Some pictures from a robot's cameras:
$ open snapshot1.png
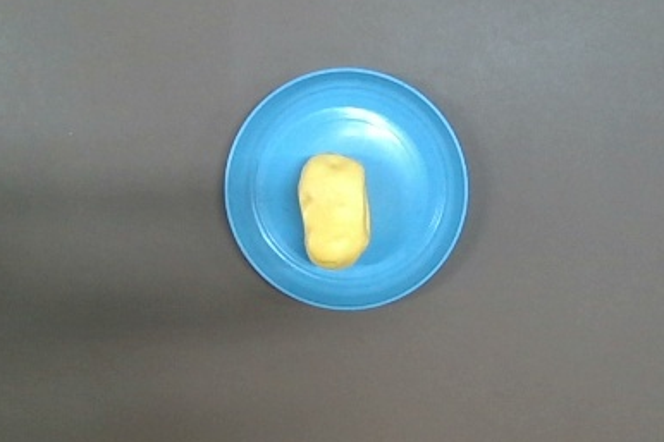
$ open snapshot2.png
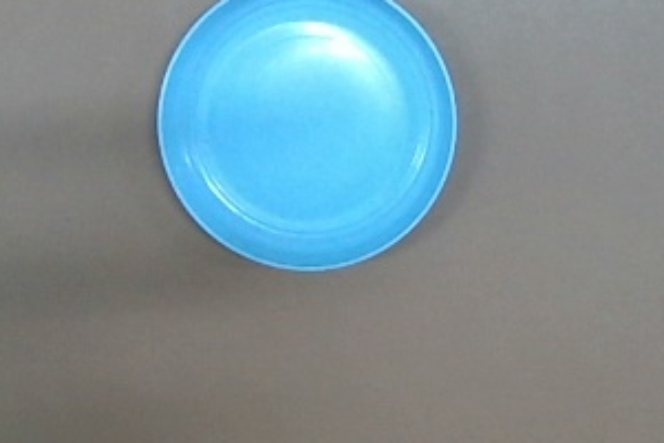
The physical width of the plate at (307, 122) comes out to 199 millimetres.
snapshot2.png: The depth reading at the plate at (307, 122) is 578 millimetres.
